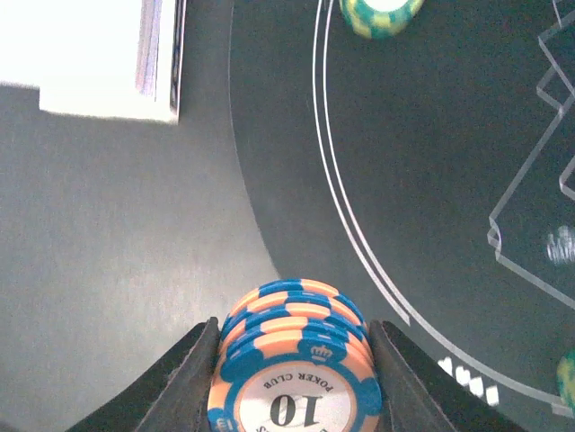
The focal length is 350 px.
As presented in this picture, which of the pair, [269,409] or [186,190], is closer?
[269,409]

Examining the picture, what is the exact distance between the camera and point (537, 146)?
0.614 feet

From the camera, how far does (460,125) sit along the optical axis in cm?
18.6

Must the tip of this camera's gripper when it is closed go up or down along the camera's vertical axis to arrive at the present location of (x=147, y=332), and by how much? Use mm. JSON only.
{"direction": "down", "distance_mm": 33}

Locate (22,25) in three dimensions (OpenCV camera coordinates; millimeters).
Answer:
(-116, -84, 154)

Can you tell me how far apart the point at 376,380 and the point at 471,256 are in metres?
0.144

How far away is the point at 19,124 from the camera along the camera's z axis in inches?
7.52

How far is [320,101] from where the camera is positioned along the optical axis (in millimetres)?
186

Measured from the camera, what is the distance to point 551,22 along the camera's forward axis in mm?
181

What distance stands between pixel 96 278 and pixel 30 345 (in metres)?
0.058

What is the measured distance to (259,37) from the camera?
0.602ft

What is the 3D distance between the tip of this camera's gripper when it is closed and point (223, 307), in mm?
113

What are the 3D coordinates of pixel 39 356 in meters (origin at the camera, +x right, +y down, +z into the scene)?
(-0.144, 0.082, 0.205)

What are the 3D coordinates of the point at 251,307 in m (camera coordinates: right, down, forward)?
(-0.008, 0.021, 0.083)

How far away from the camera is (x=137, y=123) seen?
7.48 inches

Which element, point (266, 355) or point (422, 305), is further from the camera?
point (422, 305)

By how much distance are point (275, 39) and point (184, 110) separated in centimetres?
6.1

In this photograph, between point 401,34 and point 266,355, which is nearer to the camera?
point 266,355

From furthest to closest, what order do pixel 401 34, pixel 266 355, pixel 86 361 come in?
pixel 86 361 > pixel 401 34 > pixel 266 355

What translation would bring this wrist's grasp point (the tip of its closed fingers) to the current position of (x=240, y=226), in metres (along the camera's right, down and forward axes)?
(-0.027, -0.028, 0.100)

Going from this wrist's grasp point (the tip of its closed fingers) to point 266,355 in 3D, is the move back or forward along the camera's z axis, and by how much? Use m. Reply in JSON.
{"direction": "back", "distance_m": 0.022}

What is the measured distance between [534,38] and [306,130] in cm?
12.7

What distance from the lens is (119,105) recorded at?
0.541 feet

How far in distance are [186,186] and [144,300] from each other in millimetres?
70

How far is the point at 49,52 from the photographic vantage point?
0.509 feet

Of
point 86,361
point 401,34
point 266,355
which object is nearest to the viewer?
point 266,355
